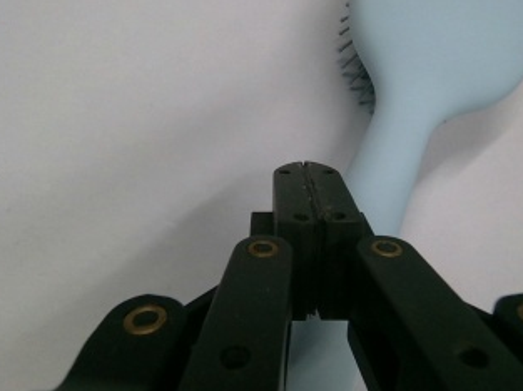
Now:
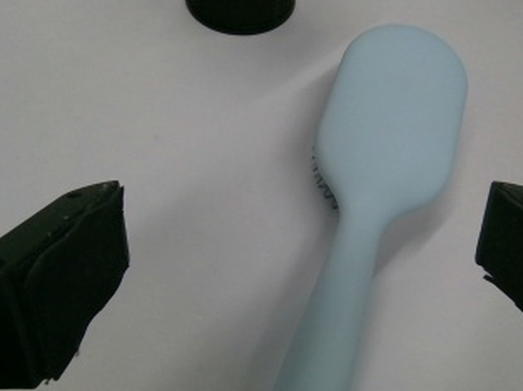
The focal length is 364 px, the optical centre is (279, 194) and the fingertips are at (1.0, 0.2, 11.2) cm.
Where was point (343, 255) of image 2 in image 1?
[380, 155]
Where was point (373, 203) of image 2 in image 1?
[424, 96]
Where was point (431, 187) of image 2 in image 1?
[501, 85]
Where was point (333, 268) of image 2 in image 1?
[363, 171]
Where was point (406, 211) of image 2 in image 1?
[466, 109]
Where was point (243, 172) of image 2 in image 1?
[245, 46]
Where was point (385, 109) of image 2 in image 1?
out of view
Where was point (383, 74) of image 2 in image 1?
out of view
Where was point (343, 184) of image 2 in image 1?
[388, 71]
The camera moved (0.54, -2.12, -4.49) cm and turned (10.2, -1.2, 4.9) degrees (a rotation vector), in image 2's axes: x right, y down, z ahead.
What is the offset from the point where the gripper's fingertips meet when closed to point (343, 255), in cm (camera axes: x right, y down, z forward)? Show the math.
Same point in image 1: (380, 155)
Lens distortion: small
With the camera's turn undone = (380, 155) rotated by (-10.2, 1.2, -4.9) degrees = (387, 211)
Parallax in x = 387 − 343 = 44 px
Pixels from centre = 387 − 279 = 108 px
Depth = (focal length × move right − pixels from centre × move ahead) / parallax = (364 × 0.54 − 108 × (-4.49)) / 44 = (196.56 − (-484.92)) / 44 = 681.48 / 44 = 15.5 cm
Right of the camera = (x − centre x) × depth / focal length = (343 − 279) × 15.5 / 364 = 2.7 cm
Down from the camera = (y − centre y) × depth / focal length = (255 − 194) × 15.5 / 364 = 2.6 cm
From the fingertips = (right, down, depth) − fingertips = (2.7, 2.6, 15.5) − (1.0, 0.2, 11.2) = (1.7, 2.4, 4.3) cm
Between the fingers? no
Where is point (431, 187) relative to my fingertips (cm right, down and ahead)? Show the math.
Same point in image 1: (501, 85)
Lens distortion: small
With the camera's turn undone = (501, 85) rotated by (-10.2, 1.2, -4.9) degrees = (495, 134)
Parallax in x = 495 − 431 = 64 px
Pixels from centre = 495 − 279 = 216 px
Depth = (focal length × move right − pixels from centre × move ahead) / parallax = (364 × 0.54 − 216 × (-4.49)) / 64 = (196.56 − (-969.84)) / 64 = 1166.4 / 64 = 18.2 cm
Right of the camera = (x − centre x) × depth / focal length = (431 − 279) × 18.2 / 364 = 7.6 cm
Down from the camera = (y − centre y) × depth / focal length = (187 − 194) × 18.2 / 364 = -0.3 cm
From the fingertips = (right, down, depth) − fingertips = (7.6, -0.3, 18.2) − (1.0, 0.2, 11.2) = (6.6, -0.5, 7.0) cm
Between the fingers? no
